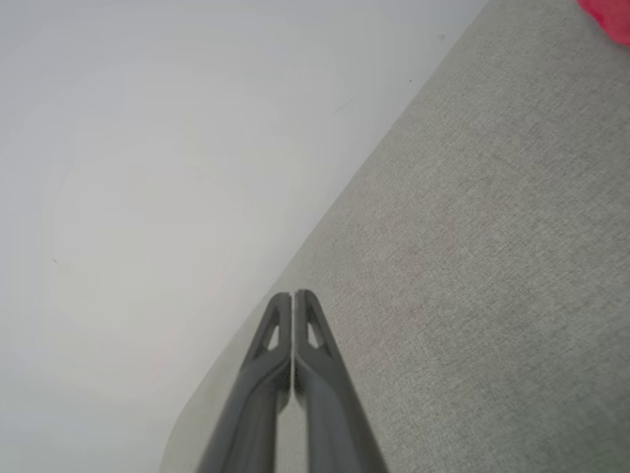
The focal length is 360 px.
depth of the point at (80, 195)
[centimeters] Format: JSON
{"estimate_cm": 40.6}
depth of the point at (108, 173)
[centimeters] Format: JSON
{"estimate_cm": 40.1}
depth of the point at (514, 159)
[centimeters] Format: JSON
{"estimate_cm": 21.8}
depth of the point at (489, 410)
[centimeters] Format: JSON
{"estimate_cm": 17.0}
